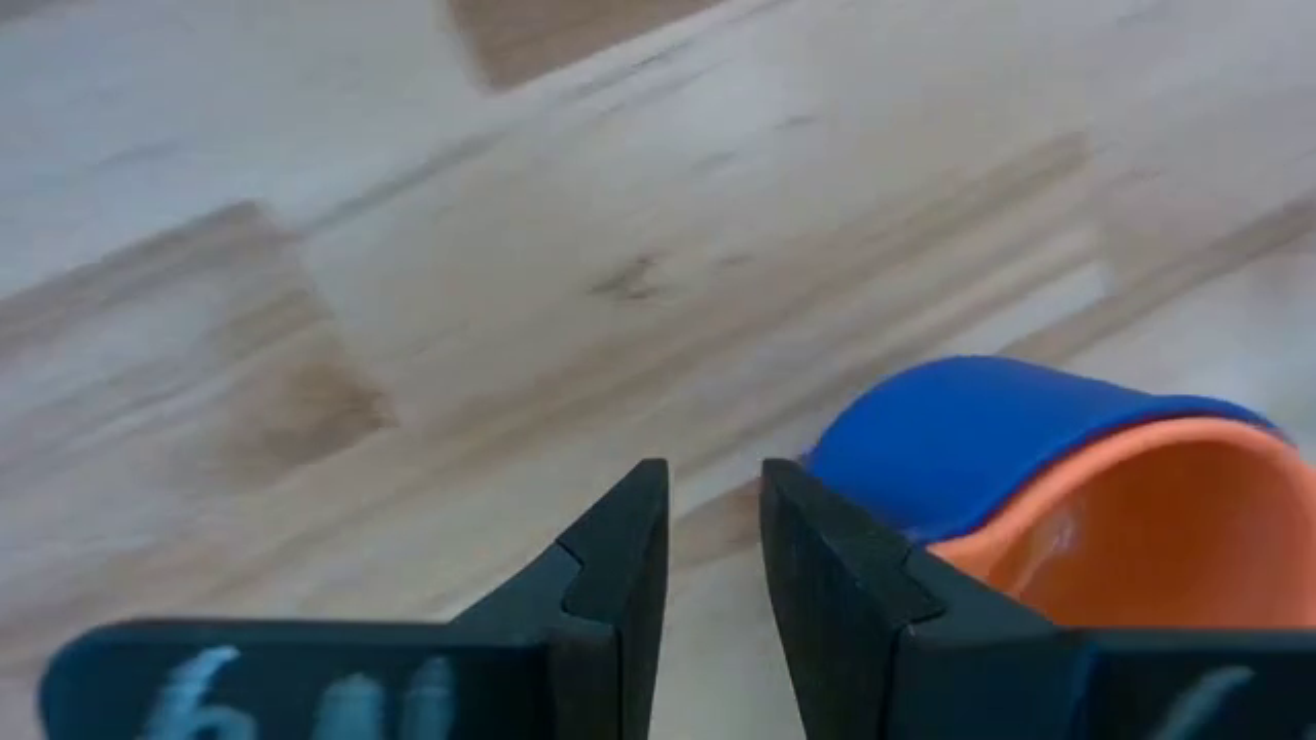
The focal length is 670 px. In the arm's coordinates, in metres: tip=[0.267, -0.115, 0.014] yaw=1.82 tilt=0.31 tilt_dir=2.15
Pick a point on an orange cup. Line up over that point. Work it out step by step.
Orange cup: pixel (1154, 535)
Where the gripper would land: (674, 437)
Gap right in the image ≈ 0.090 m
Gap up in the image ≈ -0.019 m
Image right, in the arm's axes = (cos(yaw), sin(yaw)) = (cos(1.82), sin(1.82)) = (-0.247, 0.969)
Image up, in the arm's axes = (-sin(yaw), cos(yaw)) = (-0.969, -0.247)
Move = gap right * image right + gap up * image up = 0.090 * (-0.247, 0.969) + (-0.019) * (-0.969, -0.247) = (-0.004, 0.092) m
Goal = tip + move = (0.267, -0.115) + (-0.004, 0.092) = (0.263, -0.023) m
Length of the move = sqrt((-0.004)^2 + 0.092^2) = 0.092 m
Lined up before the move (within 0.02 m)? 0.092 >= 0.02, so no
